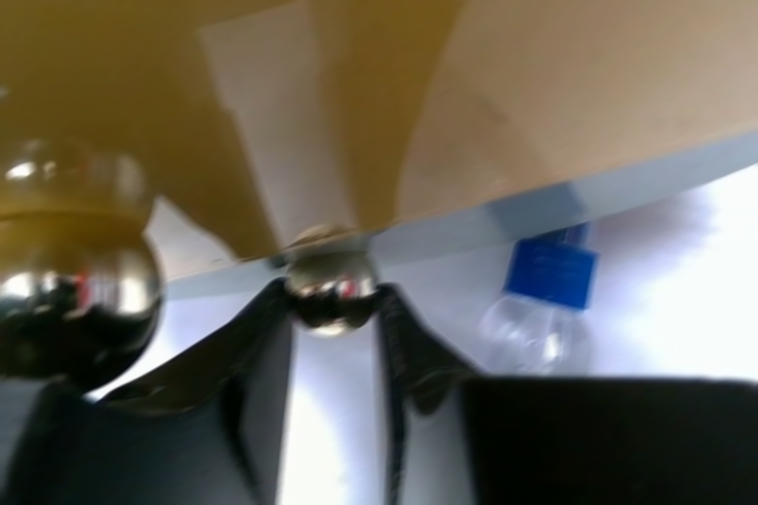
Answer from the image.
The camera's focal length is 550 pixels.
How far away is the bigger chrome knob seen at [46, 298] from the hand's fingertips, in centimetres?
about 8.5 centimeters
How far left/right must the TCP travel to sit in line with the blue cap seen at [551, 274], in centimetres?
5.9 centimeters to the right
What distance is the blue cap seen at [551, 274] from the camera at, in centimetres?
about 14.8 centimeters
